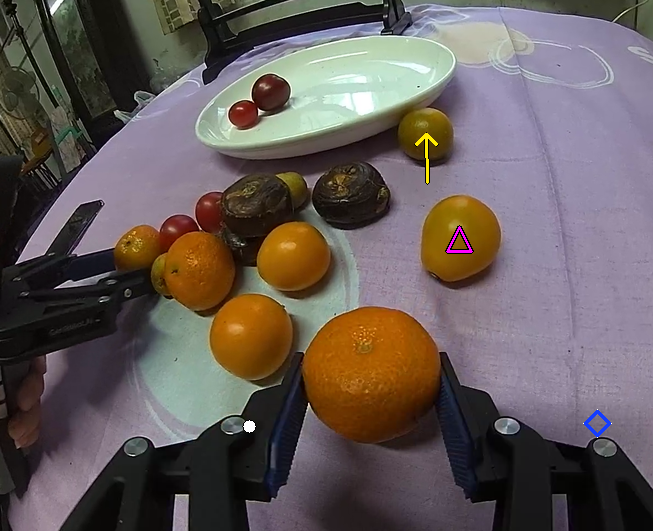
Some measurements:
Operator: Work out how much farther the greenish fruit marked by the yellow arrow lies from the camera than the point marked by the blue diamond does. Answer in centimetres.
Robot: About 10.7 centimetres.
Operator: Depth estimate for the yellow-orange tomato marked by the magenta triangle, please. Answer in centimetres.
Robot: That's 13.9 centimetres.
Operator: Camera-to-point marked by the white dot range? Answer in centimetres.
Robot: I'd estimate 7.5 centimetres.
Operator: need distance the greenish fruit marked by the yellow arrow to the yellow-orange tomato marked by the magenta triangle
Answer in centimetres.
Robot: Estimated: 9.5 centimetres.
